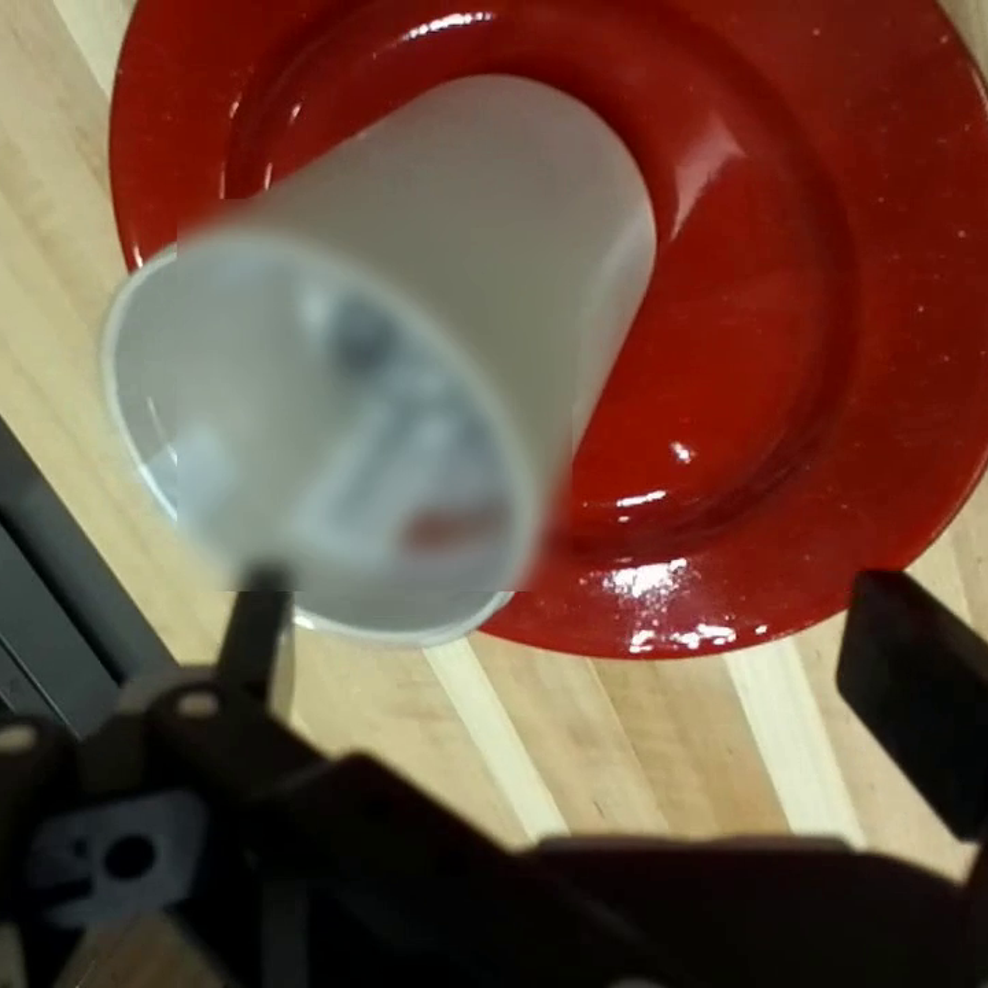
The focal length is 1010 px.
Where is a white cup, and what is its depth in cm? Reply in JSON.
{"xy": [446, 313], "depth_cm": 17.3}
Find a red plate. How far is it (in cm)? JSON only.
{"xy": [813, 386], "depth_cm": 26.6}
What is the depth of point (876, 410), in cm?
25.3
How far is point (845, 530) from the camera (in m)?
0.272
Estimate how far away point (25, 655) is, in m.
2.584
